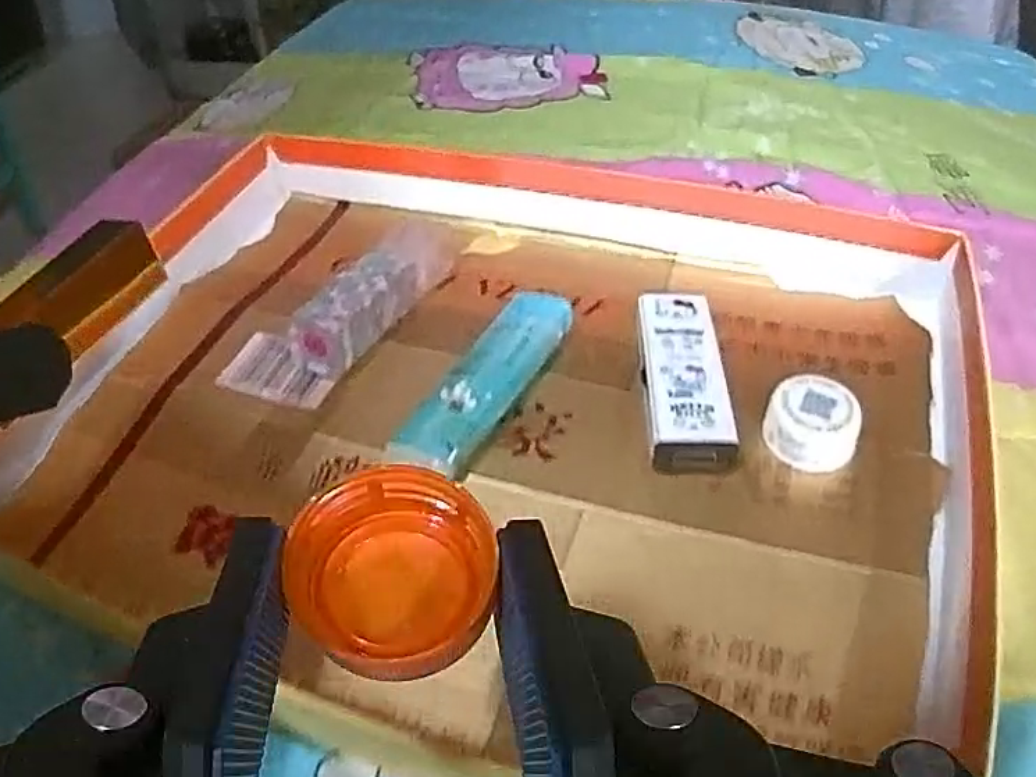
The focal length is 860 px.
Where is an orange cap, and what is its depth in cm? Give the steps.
Position in the image: (394, 558)
Edge pixels: (390, 464), (390, 679)
Apparent size = 679 - 464 = 215 px
Actual size: about 3.1 cm
Distance from the camera = focal length * actual size / apparent size = 860 * 3.1 / 215 = 12.4 cm
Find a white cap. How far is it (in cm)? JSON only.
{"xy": [811, 426], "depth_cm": 22.6}
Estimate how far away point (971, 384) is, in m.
0.221
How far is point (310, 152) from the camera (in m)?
0.377
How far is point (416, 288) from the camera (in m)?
0.314
